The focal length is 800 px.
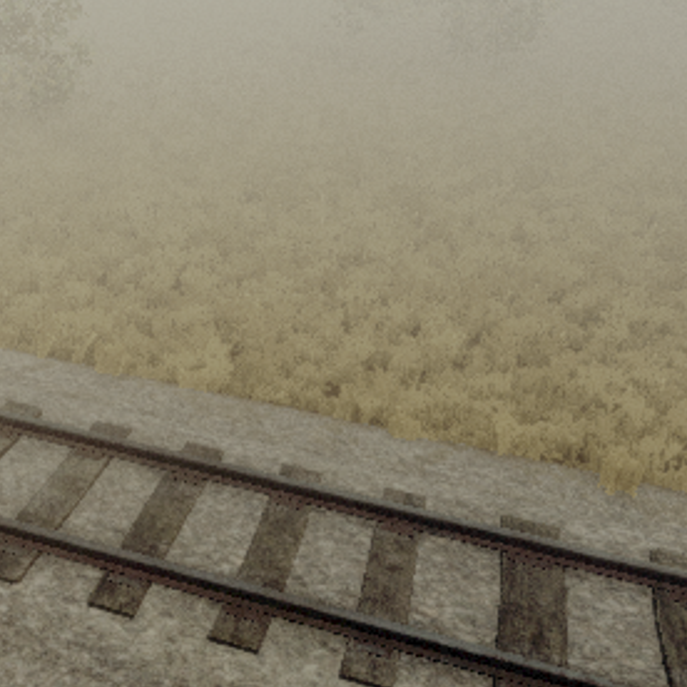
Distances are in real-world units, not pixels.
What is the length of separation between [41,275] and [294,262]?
456 centimetres

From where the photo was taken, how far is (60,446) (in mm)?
8103

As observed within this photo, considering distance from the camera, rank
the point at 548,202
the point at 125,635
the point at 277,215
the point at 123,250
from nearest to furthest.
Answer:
the point at 125,635 → the point at 123,250 → the point at 277,215 → the point at 548,202

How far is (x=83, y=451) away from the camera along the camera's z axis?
7.98 m

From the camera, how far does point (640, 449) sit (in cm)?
1010

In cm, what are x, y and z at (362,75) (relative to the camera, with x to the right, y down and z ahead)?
(37, -849, 2772)

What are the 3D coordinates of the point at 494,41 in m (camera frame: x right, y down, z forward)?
(4.77, -9.94, 29.68)

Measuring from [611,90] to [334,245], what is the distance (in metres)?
18.6

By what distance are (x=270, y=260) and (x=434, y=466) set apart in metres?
6.00

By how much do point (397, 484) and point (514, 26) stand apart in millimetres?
23813

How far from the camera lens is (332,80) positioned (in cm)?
2684

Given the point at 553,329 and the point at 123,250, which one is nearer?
the point at 553,329

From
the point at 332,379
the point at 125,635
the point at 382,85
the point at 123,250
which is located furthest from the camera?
the point at 382,85

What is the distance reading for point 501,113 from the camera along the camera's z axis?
2539 cm

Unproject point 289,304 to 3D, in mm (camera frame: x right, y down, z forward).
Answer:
(-861, -533, 12218)

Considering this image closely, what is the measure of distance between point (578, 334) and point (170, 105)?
1388cm

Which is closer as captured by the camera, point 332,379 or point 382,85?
point 332,379

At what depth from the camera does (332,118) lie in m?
22.7

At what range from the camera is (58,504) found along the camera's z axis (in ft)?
23.7

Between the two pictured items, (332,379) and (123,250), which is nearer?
(332,379)

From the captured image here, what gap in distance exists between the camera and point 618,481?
9.15 meters

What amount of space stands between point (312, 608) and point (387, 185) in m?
13.3

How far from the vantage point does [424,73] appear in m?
29.8
